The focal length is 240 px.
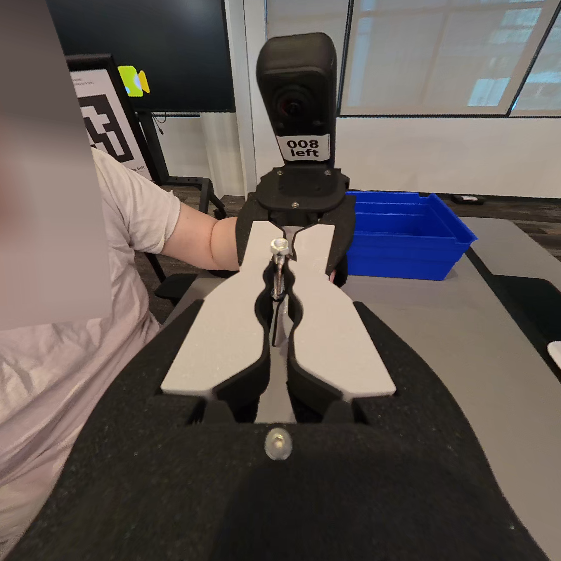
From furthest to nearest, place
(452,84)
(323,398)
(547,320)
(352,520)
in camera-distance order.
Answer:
(452,84) → (547,320) → (323,398) → (352,520)

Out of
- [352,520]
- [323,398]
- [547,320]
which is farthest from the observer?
[547,320]

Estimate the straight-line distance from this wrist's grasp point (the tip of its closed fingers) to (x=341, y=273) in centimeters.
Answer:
7.5

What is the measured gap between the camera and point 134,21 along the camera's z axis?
1165 millimetres

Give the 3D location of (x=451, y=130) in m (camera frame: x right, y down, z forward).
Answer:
(1.659, -1.455, 2.279)

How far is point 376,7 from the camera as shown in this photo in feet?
6.251

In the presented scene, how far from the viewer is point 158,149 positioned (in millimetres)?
1634

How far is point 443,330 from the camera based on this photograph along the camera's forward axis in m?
0.375

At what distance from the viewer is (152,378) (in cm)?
6.5

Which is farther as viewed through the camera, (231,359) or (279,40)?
(279,40)

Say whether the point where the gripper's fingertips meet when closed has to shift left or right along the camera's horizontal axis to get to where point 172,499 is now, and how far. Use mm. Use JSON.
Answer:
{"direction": "left", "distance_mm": 18}

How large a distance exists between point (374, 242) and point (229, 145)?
2540 mm

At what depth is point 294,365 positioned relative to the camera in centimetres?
7.0

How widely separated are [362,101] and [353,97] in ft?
0.336

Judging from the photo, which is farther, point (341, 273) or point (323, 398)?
point (341, 273)

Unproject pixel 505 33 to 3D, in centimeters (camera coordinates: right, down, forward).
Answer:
(180.3, -197.9, 188.5)

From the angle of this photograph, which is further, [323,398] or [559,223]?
[559,223]

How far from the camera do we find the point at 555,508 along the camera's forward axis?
0.719ft

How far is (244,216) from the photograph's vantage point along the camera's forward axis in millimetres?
189

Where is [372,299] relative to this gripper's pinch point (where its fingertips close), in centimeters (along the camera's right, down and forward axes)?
(17.0, 4.5, 28.9)

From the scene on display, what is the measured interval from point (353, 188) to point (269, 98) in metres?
2.898

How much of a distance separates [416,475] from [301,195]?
0.174 meters

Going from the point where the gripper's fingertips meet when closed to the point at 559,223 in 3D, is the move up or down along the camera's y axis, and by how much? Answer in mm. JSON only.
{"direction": "up", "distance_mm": 521}

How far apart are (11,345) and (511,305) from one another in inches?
27.86

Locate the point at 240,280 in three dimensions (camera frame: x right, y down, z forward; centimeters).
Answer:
(-1.8, 0.0, 10.7)

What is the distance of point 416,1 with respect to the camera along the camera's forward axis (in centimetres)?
185.4

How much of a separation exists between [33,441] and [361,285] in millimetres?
506
